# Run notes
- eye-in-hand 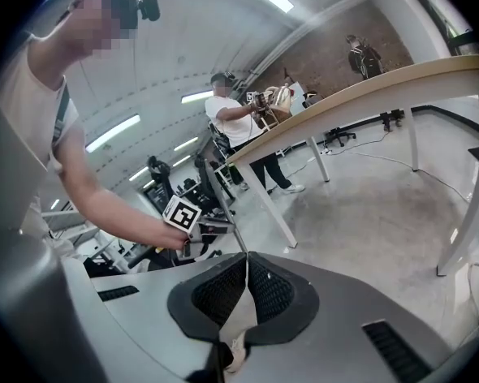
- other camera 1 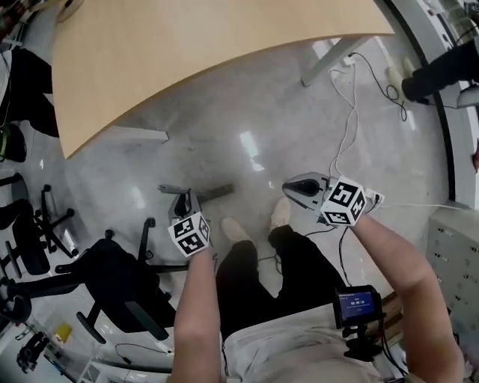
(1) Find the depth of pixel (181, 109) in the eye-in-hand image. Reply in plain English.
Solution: It's 277cm away.
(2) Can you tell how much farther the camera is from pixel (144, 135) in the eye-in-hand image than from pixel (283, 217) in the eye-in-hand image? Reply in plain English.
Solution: It's 155cm deeper.
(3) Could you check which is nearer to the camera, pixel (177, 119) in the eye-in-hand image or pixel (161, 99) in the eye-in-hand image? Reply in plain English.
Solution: pixel (161, 99) in the eye-in-hand image
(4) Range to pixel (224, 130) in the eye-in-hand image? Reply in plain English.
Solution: Roughly 111cm from the viewpoint.
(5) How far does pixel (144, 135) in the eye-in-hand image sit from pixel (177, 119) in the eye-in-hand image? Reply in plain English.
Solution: Just about 102cm.
